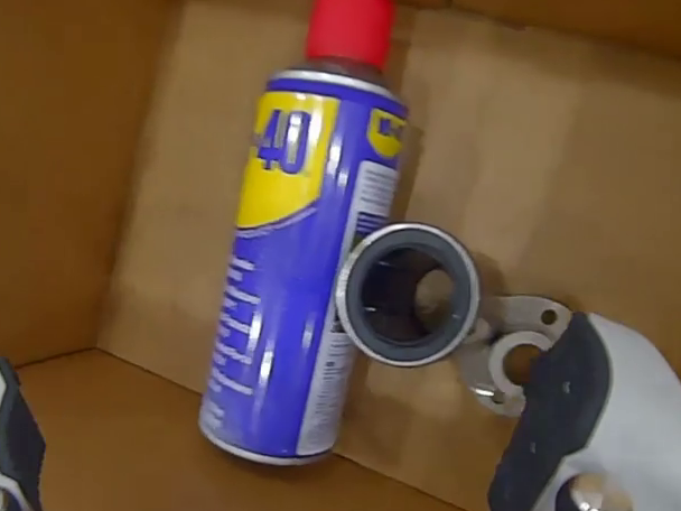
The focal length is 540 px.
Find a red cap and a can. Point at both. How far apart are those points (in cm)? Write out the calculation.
Red cap: pixel (352, 20), depth ≈ 20.7 cm
Can: pixel (322, 164), depth ≈ 20.0 cm
Difference across the image ≈ 6.1 cm
Depth difference = 20.7 − 20.0 = 0.7 cm
Distance = √(difference across the image² + depth difference²) = √(6.1² + 0.7²) = 6.1 cm
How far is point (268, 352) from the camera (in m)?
0.22
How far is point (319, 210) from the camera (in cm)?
20.4
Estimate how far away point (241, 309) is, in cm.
22.1
